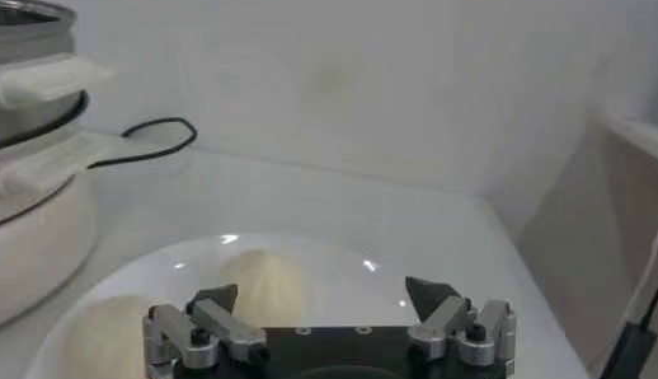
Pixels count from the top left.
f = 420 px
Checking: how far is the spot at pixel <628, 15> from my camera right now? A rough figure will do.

56 cm

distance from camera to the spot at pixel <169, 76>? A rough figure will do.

61 cm

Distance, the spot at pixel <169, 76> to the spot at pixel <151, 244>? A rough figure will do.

28 cm

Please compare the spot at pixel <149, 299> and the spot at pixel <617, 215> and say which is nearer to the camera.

The spot at pixel <149, 299>

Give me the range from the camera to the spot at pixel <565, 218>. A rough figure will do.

69 cm

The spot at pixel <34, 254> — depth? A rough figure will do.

32 cm

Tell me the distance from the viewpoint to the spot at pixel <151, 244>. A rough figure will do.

44 cm

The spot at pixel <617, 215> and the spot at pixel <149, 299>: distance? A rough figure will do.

70 cm

